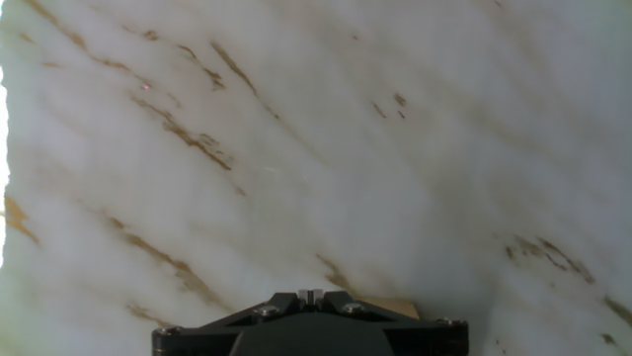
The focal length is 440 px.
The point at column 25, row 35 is zero centimetres above the work surface.
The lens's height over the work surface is thirty-three centimetres.
